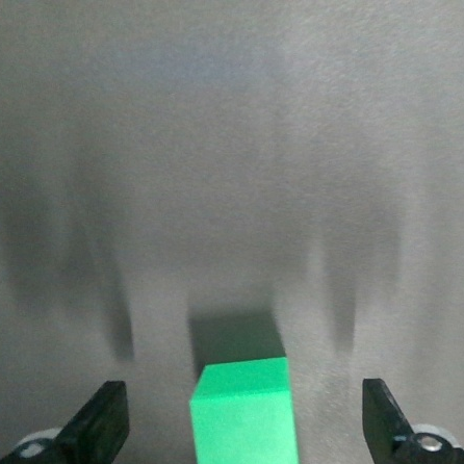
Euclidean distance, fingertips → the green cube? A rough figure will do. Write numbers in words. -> three centimetres
